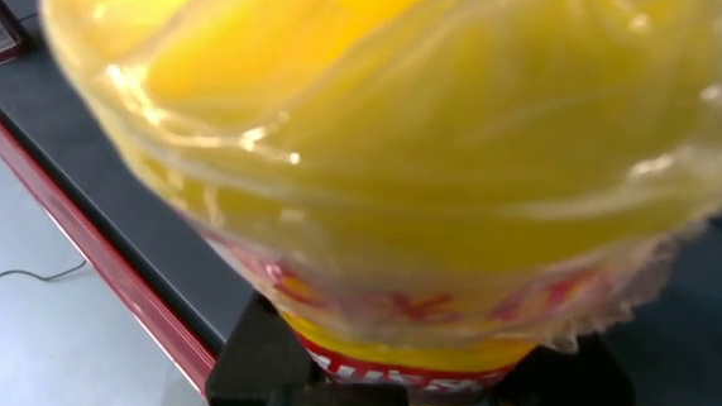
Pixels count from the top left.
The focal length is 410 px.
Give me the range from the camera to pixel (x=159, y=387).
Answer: I'd say 1084 mm.
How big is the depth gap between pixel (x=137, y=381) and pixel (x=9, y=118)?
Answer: 714 mm farther.
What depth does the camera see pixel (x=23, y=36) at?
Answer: Estimated at 445 mm.
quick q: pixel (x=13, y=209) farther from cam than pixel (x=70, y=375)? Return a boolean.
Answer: True
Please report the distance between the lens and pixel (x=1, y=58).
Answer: 437 mm, roughly.
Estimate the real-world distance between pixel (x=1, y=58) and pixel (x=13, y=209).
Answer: About 1323 mm apart.
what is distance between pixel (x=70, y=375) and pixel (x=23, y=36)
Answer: Approximately 1041 mm.
